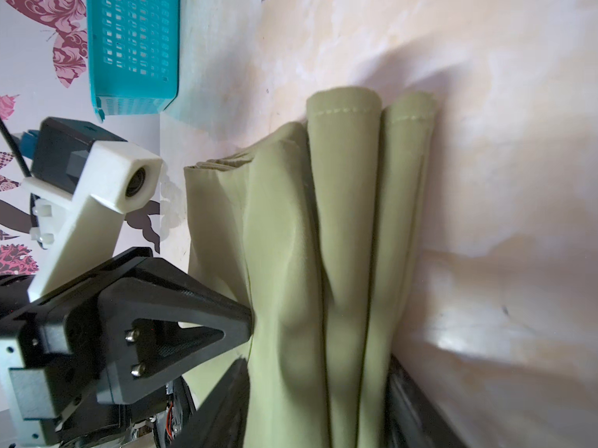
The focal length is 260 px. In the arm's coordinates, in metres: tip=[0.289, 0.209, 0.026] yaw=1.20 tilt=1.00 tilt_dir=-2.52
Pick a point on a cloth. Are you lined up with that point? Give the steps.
Cloth: at (309, 261)
Going straight down, the gripper lands at: (318, 375)
Offset right in the picture ≈ 0.002 m
Offset up in the picture ≈ 0.039 m
Picture right, in the arm's axes = (cos(yaw), sin(yaw)) = (cos(1.20), sin(1.20)) = (0.362, 0.932)
Picture up, in the arm's axes = (-sin(yaw), cos(yaw)) = (-0.932, 0.362)
Move = offset right × picture right + offset up × picture up = 0.002 × (0.362, 0.932) + 0.039 × (-0.932, 0.362) = (-0.036, 0.016) m
New position = tip + move = (0.289, 0.209) + (-0.036, 0.016) = (0.253, 0.225) m
Distance to move = √((-0.036)² + 0.016²) = 0.039 m
Lined up (within 0.02 m)? 0.039 ≥ 0.02, so no
